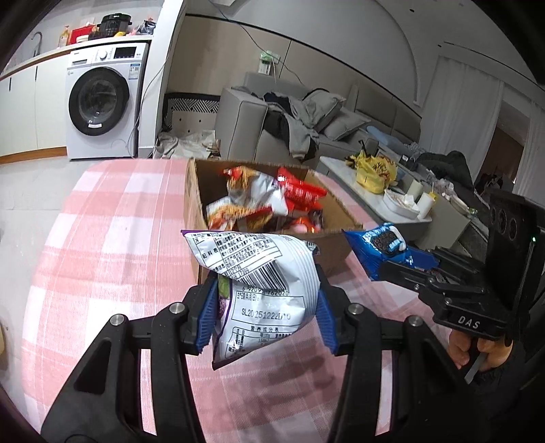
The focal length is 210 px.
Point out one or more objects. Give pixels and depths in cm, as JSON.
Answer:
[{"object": "pink checked table", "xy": [112, 218], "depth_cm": 33.1}]

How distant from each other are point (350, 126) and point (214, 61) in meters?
1.82

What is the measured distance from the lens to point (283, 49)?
2099mm

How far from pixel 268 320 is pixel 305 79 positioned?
3018mm

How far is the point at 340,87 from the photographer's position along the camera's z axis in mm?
2556

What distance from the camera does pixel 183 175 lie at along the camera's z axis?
1.710 ft

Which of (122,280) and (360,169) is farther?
(360,169)

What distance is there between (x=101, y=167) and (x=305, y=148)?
1.50 metres

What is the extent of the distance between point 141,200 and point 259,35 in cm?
268.3

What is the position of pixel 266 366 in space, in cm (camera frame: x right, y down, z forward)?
(0.1, 19.5, 21.6)

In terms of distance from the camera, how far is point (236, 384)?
186mm

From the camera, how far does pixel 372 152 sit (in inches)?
81.69

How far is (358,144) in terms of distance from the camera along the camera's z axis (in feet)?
6.96

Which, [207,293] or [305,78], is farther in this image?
[305,78]

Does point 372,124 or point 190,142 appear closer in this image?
point 190,142

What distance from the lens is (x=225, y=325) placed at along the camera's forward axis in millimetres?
93

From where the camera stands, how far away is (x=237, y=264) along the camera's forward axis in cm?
10.2

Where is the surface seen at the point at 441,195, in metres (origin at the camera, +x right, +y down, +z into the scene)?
(1.316, -0.133, 1.159)
